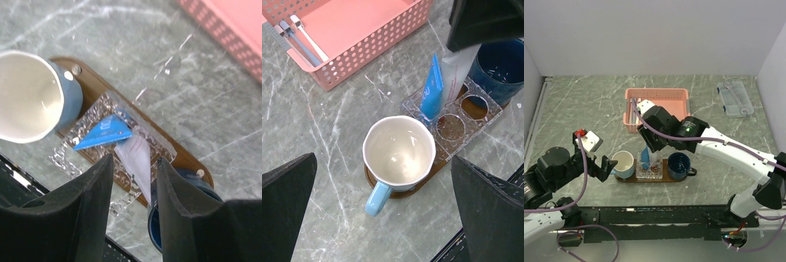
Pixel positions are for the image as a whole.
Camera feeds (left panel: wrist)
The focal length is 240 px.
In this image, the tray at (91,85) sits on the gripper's left.
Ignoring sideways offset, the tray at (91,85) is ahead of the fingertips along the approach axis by 17.0 cm.
